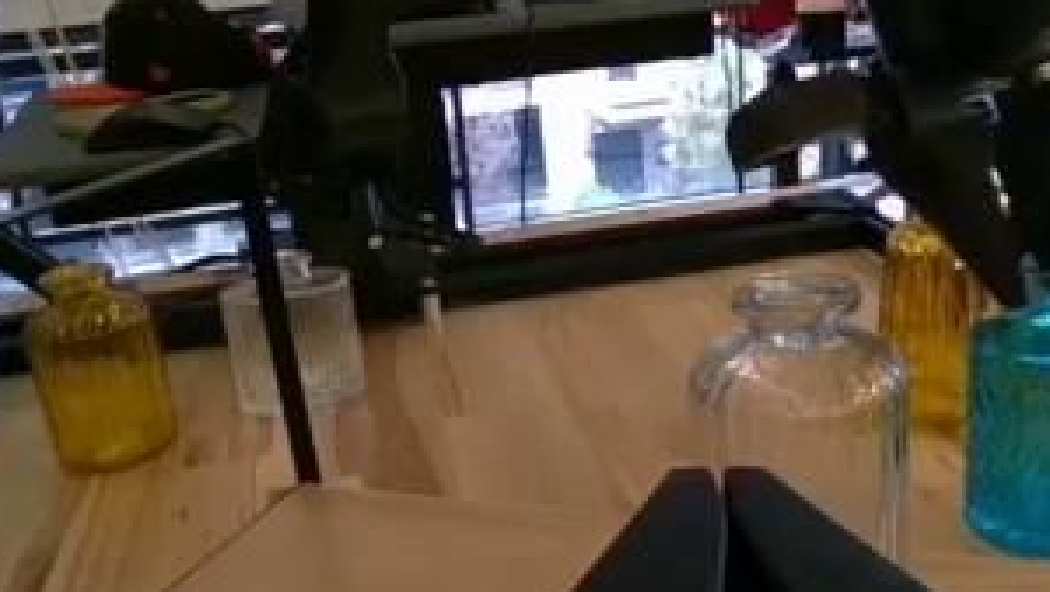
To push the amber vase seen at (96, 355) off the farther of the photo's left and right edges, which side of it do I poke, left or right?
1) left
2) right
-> 1
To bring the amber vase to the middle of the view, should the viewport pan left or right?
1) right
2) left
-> 2
